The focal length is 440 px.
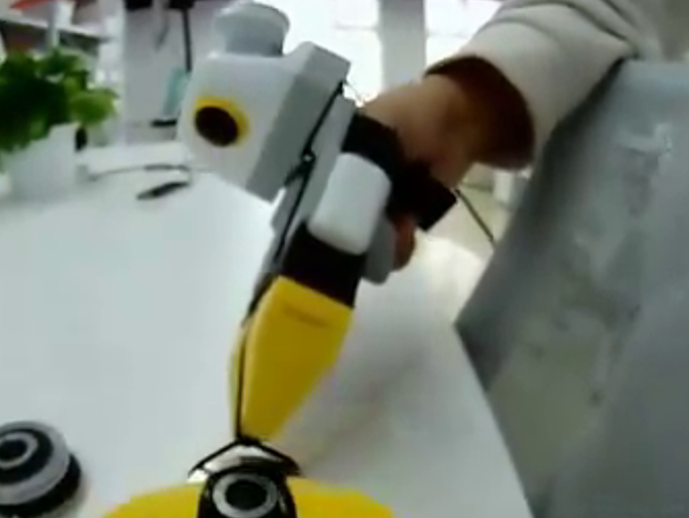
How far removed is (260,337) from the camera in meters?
0.126

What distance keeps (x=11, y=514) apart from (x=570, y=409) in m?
0.243

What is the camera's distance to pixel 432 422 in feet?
0.603

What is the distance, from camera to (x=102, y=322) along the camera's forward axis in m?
0.242

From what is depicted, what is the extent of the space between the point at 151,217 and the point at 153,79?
4841 mm

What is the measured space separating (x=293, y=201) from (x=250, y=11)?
0.095m

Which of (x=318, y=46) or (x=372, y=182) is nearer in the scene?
(x=372, y=182)

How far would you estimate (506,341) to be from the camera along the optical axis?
0.251 m

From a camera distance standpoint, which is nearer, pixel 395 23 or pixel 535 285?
pixel 535 285

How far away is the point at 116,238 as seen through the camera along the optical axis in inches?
16.20

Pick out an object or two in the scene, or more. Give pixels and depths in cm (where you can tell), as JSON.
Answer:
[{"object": "wheel", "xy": [244, 506], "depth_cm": 11.5}, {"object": "thin black rubber ring", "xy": [234, 452]}]

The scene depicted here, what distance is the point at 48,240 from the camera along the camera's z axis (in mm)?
403

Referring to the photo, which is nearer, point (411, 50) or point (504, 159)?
point (504, 159)

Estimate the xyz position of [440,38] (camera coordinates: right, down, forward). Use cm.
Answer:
(128.7, -263.7, 478.1)

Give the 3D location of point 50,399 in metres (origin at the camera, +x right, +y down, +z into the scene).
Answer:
(-0.137, 0.068, 0.167)

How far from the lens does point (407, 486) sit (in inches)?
5.82

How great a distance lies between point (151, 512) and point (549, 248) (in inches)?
9.30

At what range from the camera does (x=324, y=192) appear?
147mm
